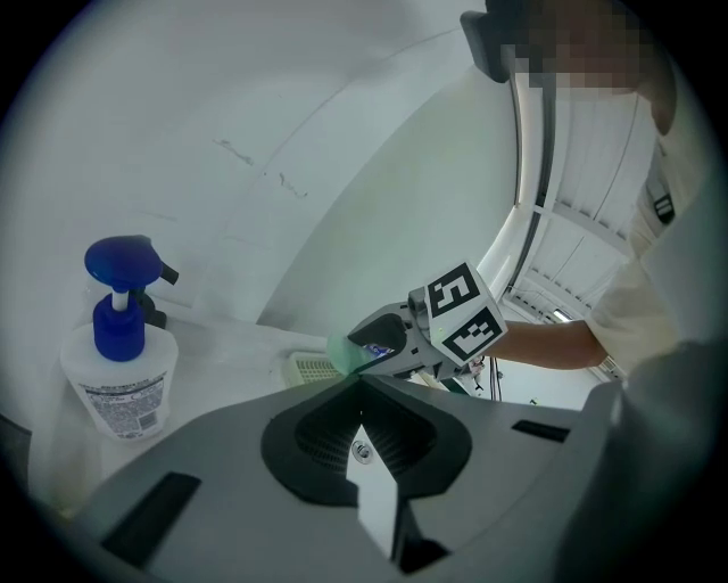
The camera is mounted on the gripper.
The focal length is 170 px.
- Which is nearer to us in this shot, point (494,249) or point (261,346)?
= point (261,346)
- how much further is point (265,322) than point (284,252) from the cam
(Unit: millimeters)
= 275
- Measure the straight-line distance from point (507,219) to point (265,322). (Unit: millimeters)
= 2131
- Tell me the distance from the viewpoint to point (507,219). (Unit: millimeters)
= 1347
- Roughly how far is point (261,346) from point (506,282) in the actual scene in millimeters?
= 3474
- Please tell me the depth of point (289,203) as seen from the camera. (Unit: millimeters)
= 181
